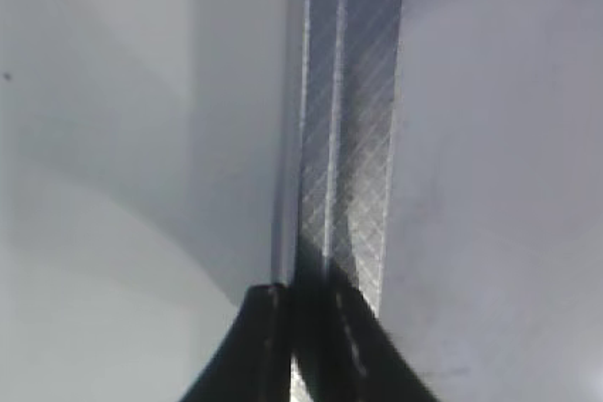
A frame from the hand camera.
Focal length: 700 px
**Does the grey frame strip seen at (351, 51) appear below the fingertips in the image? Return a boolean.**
false

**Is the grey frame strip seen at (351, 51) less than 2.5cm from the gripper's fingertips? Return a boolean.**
false

